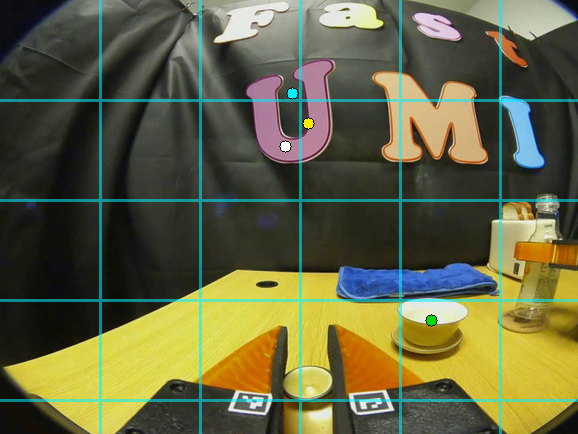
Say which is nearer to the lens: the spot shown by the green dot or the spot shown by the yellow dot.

I'd say the spot shown by the green dot.

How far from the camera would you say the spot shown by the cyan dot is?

589 mm or so.

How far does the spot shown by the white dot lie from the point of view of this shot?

Roughly 631 mm from the viewpoint.

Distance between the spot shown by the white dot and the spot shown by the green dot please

roughly 564 mm

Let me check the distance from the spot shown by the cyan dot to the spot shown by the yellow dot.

My estimate is 122 mm.

